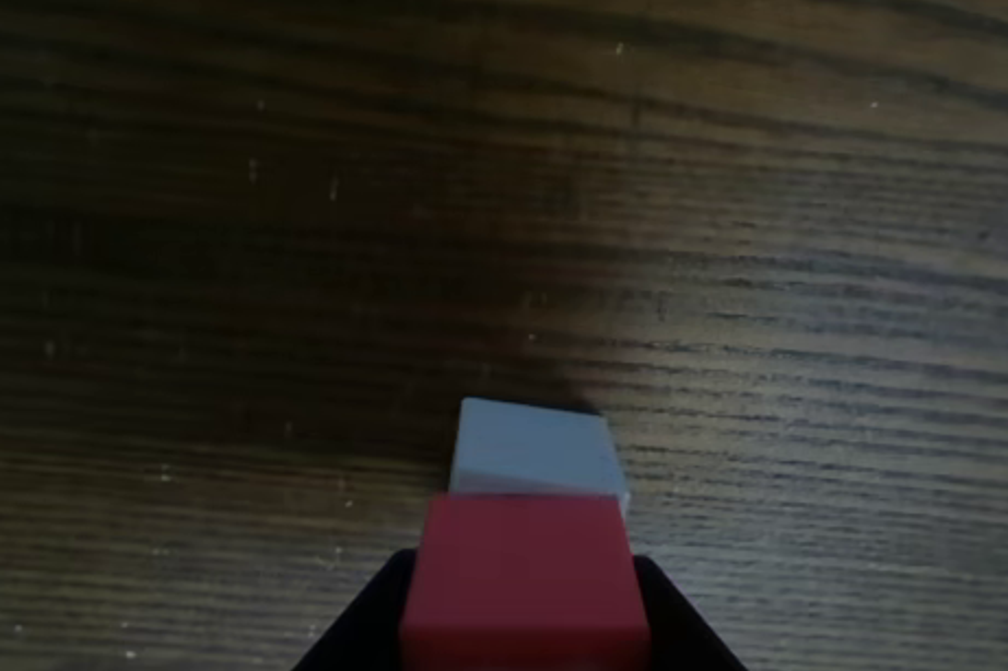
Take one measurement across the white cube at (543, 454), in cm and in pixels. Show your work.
Physical span ≈ 2.5 cm
Edges: (456, 444), (619, 463)
Apparent span = √((619 - 456)² + (463 - 444)²) = 164 px
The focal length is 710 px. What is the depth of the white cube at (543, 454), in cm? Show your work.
Depth = focal length × physical span / apparent span = 710 × 2.5 / 164 = 10.8 cm
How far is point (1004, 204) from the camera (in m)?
0.118
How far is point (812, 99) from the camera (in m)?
0.112
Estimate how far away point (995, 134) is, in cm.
11.5
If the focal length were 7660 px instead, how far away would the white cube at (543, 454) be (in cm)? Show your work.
Depth = focal length × physical span / apparent span = 7660 × 2.5 / 164 = 116.8 cm
